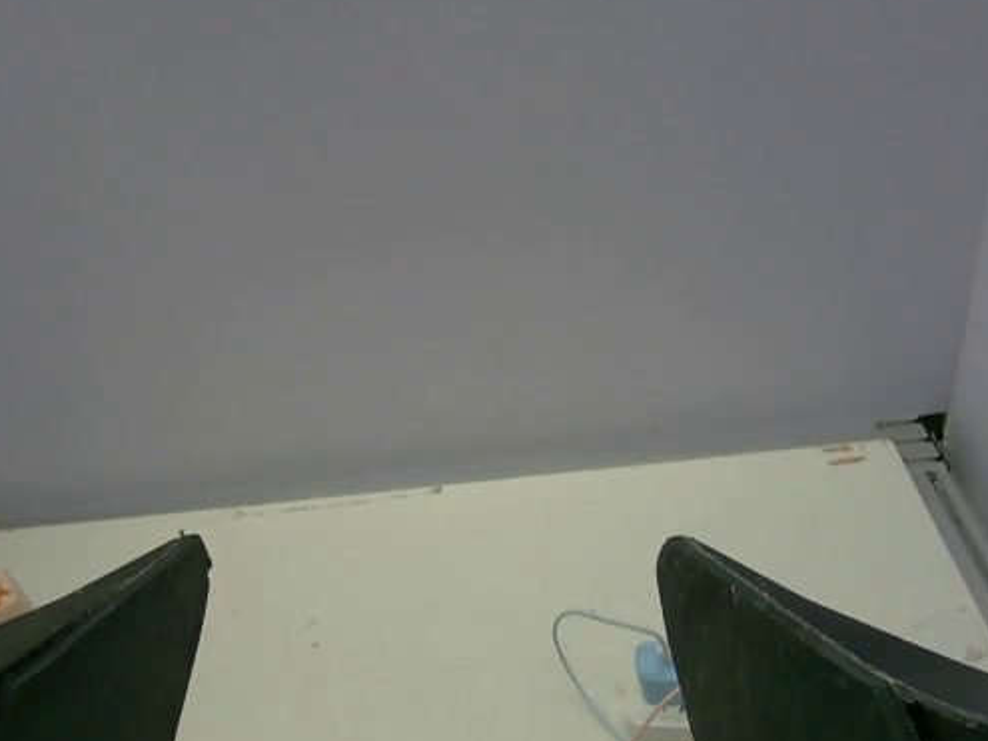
- Looking at the image, is the blue plug situated on the gripper's left or right?
- Right.
- Report the distance the blue plug lies ahead of the fingertips along the gripper's heading.
- 0.141 m.
